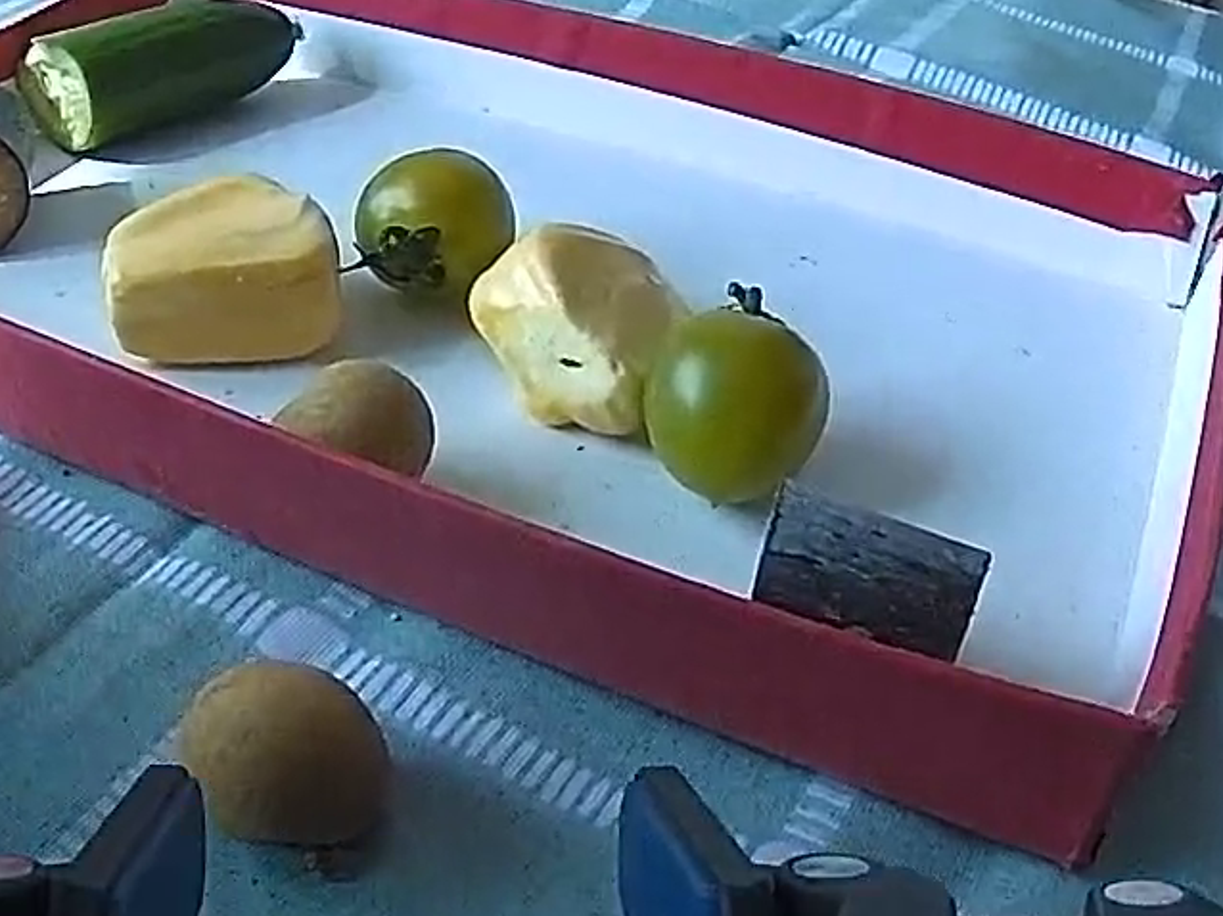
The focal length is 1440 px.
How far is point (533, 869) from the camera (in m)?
0.211
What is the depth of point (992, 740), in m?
0.195
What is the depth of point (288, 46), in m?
0.398
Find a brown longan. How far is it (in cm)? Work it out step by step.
Pixel: (284, 748)
Edges: (177, 722), (390, 793)
Size in the image = sqrt((390 - 177)^2 + (793 - 722)^2) = 225 px
Actual size: about 3.3 cm
Distance from the camera = focal length * actual size / size in the image = 1440 * 3.3 / 225 = 21.1 cm
